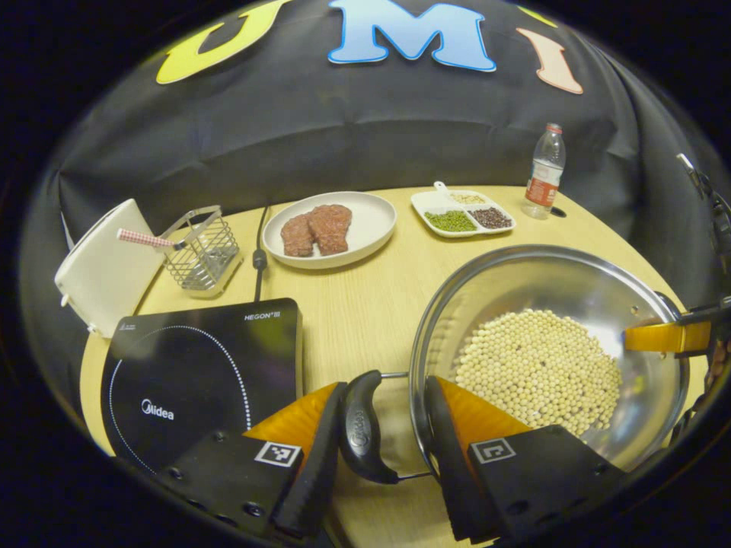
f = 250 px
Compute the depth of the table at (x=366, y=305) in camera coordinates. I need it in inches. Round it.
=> Around 10 inches
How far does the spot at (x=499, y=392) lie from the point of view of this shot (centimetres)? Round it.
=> Around 15 centimetres
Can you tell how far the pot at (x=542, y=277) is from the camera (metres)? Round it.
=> Around 0.19 metres
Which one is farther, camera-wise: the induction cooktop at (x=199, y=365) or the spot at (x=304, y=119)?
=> The spot at (x=304, y=119)
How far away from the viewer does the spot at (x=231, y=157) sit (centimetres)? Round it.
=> Around 41 centimetres
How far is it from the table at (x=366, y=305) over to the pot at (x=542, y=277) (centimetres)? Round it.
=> Around 19 centimetres
